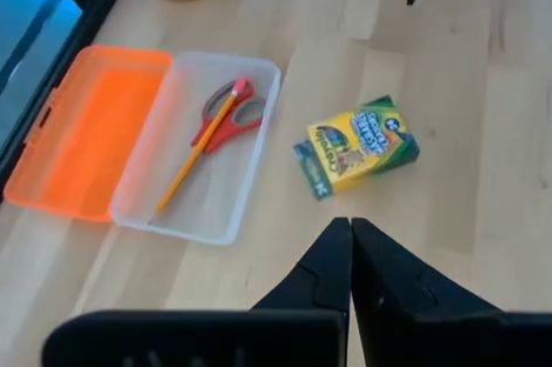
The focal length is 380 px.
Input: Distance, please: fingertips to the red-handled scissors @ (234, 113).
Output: approx. 362mm
